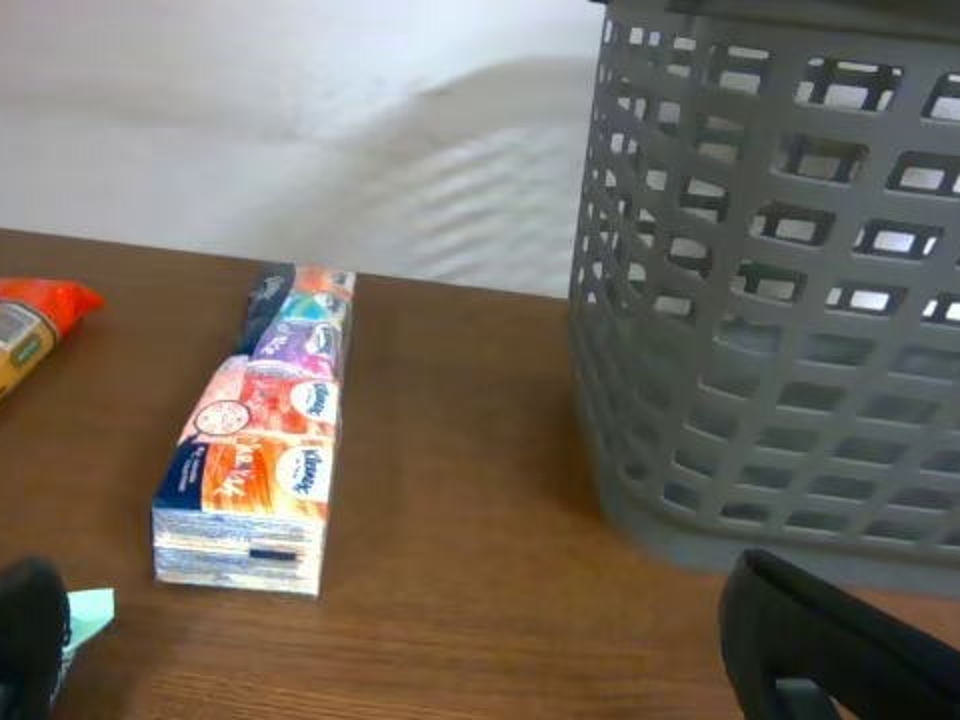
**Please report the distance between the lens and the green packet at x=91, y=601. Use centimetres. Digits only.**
24.1

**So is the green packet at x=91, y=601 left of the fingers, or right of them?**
left

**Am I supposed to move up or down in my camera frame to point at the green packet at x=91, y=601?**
down

